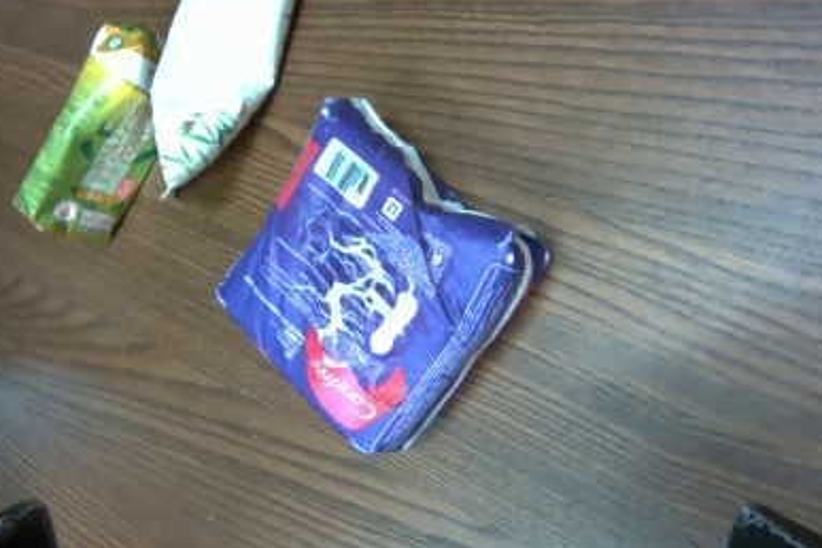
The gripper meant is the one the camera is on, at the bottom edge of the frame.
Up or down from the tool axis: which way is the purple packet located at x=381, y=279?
down

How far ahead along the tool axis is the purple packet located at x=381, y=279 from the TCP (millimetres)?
~211 millimetres

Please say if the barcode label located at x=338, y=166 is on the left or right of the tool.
left

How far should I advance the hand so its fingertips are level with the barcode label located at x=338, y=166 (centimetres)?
~24.4 centimetres

